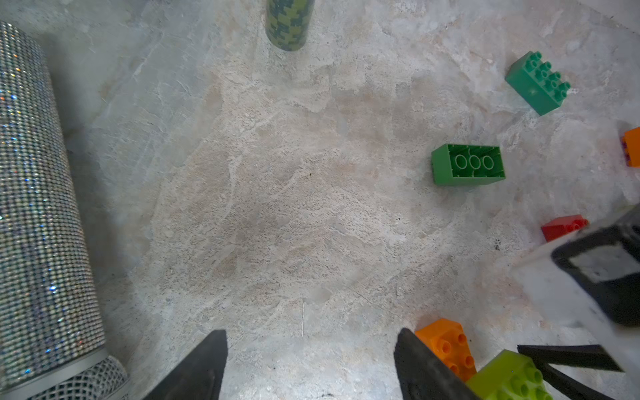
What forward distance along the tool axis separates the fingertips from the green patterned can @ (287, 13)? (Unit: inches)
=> about 6.2 in
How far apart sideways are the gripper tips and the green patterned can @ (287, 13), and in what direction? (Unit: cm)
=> left: 1.8 cm
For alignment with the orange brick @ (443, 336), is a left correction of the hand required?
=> no
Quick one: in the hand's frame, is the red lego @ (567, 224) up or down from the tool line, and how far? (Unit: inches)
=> down: 1.0 in
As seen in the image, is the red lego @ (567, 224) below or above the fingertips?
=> above
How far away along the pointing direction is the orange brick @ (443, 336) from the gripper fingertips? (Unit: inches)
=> about 2.0 in
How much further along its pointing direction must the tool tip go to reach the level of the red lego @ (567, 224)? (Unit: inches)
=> about 5.2 in
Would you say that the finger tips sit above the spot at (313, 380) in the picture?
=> yes
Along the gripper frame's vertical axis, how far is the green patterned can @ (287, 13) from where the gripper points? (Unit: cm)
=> up: 13.7 cm
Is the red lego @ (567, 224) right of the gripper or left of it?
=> right
